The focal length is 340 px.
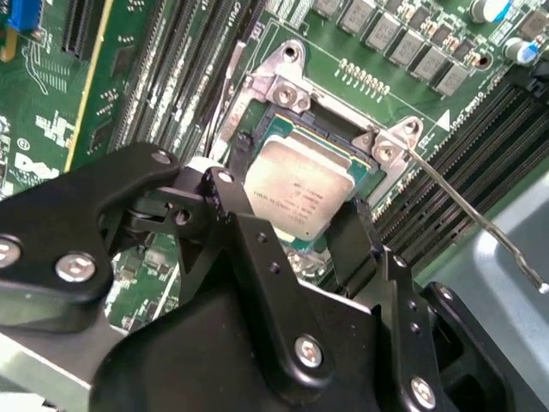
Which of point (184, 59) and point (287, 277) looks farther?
point (184, 59)

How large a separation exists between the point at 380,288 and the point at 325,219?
5.2cm

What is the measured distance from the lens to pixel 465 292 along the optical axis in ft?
0.514

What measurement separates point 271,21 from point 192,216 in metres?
0.072

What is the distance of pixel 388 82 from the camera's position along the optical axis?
4.97 inches

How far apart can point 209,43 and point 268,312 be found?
0.098 m

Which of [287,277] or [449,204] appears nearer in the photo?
[287,277]

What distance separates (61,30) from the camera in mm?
121

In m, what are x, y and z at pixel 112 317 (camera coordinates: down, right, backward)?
(0.069, -0.099, -0.207)

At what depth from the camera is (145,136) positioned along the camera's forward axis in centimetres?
13.9

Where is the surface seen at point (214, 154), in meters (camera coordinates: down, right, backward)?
(-0.021, -0.025, -0.143)

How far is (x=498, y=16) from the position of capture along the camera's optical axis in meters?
0.106

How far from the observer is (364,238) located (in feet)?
0.423

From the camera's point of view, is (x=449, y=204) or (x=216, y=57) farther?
(x=449, y=204)

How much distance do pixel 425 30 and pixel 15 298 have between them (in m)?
0.135

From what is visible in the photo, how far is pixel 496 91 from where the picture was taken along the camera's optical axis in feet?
0.414

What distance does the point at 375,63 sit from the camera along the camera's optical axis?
12.3cm

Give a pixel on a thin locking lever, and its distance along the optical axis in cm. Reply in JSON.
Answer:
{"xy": [463, 205], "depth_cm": 10.3}
